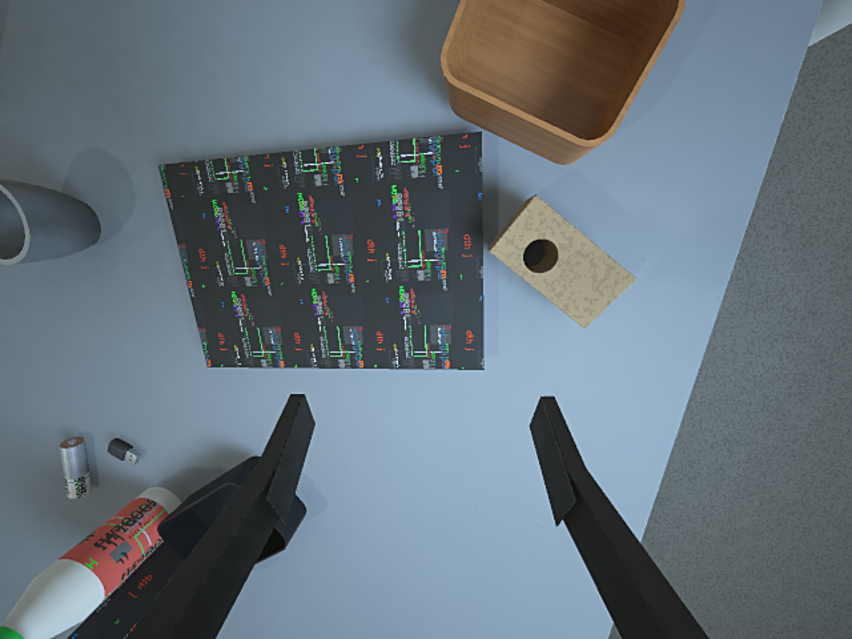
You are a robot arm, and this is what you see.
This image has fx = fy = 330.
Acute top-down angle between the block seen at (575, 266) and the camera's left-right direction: 38 degrees
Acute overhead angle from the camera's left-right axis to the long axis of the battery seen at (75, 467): 79 degrees
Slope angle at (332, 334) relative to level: 0 degrees
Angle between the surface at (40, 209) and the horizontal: 87 degrees
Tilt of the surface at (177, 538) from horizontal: 90 degrees
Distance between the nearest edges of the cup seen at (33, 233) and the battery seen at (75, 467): 7.8 inches
